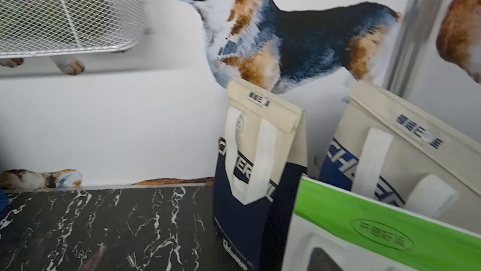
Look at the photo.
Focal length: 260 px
If the white handle strap near (378, 141) were knocked straight sideways toward the closer of the photo's left and right edges, which edge would it head for, left or right?
Answer:
Right
Pushing the white handle strap near (378, 141) from its left side in the image, would it travel toward the edge or the middle of the photo?
Answer:
The edge
